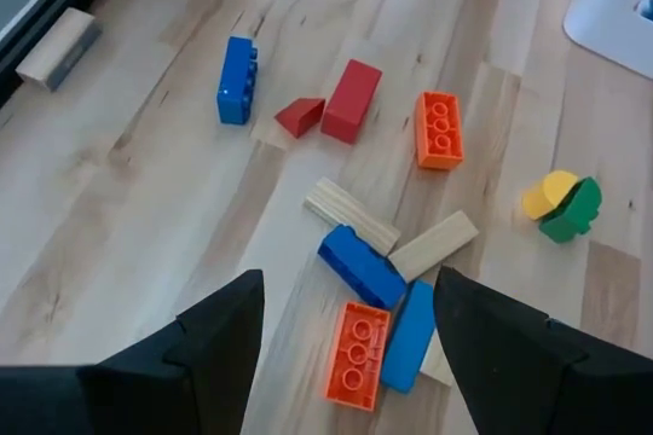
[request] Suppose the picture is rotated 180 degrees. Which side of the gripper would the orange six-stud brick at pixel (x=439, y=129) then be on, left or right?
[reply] Left
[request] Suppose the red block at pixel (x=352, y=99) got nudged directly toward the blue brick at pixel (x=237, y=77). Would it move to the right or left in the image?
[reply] Left
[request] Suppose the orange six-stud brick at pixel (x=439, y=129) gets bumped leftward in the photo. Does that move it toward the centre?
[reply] Yes
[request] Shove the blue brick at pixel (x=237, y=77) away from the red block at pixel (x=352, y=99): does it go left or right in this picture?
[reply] Left
